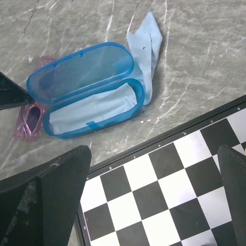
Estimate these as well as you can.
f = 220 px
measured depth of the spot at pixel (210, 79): 29.3 cm
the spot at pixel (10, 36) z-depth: 48.3 cm
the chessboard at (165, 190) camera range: 25.9 cm
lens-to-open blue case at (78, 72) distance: 33.5 cm
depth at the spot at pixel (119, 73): 33.5 cm
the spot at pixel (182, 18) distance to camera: 33.7 cm
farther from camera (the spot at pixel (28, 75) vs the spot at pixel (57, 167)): The spot at pixel (28, 75)
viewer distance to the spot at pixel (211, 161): 24.6 cm
